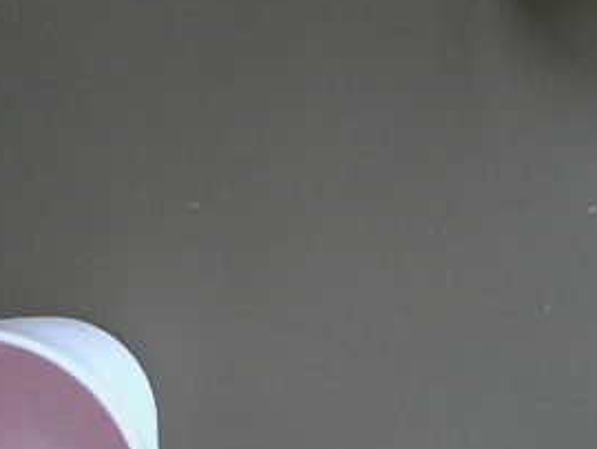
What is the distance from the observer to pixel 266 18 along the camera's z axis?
11.05 inches

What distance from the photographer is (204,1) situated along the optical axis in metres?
0.28

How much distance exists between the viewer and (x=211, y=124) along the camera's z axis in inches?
11.10

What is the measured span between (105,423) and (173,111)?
3.40 inches

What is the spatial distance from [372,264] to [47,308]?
9.0 centimetres

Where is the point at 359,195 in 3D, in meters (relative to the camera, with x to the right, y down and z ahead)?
(0.017, -0.008, 0.283)

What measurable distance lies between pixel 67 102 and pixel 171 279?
0.186ft

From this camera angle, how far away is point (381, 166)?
0.28 m

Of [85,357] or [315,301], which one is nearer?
[85,357]

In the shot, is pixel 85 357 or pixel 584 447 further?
pixel 584 447

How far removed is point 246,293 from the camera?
28.4 centimetres

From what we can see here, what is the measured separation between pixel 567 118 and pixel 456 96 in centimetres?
3.2

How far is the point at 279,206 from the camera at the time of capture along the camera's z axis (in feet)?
0.93

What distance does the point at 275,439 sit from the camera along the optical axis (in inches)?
11.27

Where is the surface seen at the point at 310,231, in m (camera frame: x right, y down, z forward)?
(0.003, 0.002, 0.284)

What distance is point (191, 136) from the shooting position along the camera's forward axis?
28.2 centimetres

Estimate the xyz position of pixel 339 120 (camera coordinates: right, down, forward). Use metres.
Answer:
(0.011, -0.029, 0.282)

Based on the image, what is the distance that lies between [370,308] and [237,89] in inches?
2.78

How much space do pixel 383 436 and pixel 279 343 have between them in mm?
38

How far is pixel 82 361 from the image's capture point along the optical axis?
21.4 centimetres
